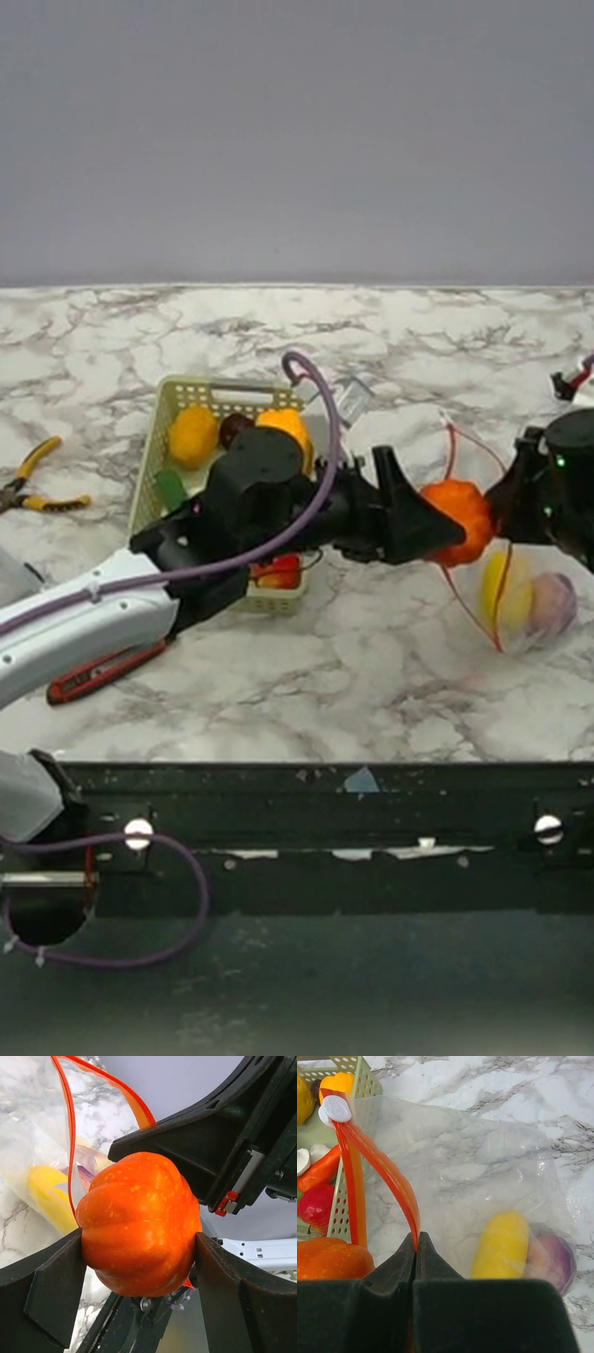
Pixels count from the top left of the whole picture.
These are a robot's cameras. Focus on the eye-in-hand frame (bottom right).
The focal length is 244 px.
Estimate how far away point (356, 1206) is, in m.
0.149
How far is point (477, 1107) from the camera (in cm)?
36.9
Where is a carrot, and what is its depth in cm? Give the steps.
Pixel: (322, 1168)
Edge pixels: (315, 1162), (330, 1181)
Apparent span = sqrt((330 - 315)**2 + (1181 - 1162)**2) = 24 px
Real span ~ 3.8 cm
Distance = focal length * real span / apparent span = 244 * 3.8 / 24 = 38.6 cm
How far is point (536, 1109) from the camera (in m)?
0.343
